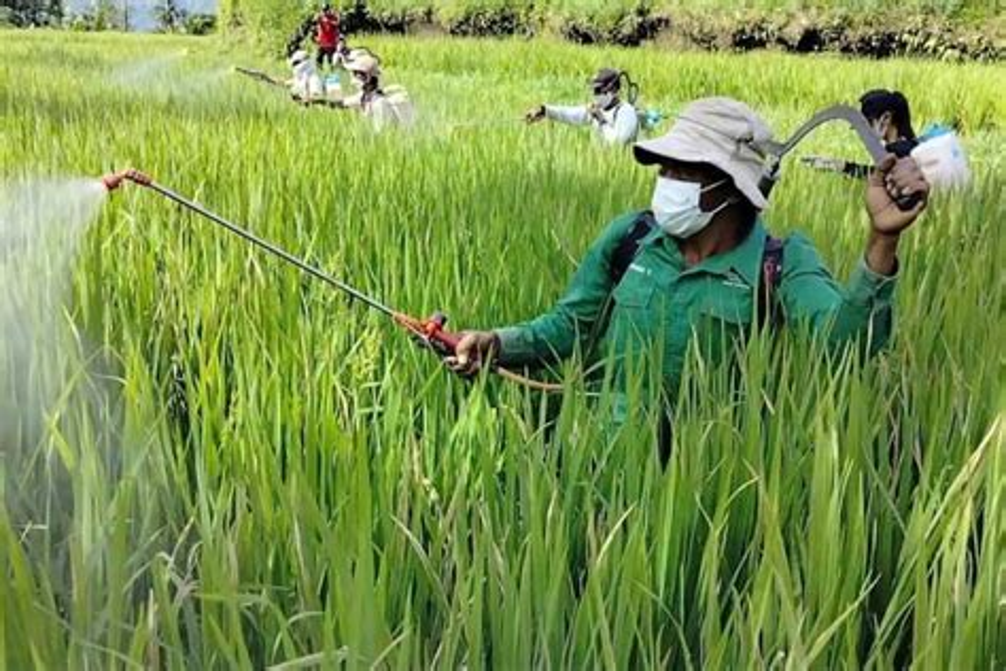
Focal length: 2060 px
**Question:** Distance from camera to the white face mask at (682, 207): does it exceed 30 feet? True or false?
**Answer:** false

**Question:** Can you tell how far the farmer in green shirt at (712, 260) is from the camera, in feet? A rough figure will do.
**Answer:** 14 feet

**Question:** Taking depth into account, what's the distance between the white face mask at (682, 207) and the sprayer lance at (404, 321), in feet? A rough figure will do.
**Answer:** 2 feet

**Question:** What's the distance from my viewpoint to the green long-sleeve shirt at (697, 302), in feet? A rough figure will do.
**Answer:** 14 feet

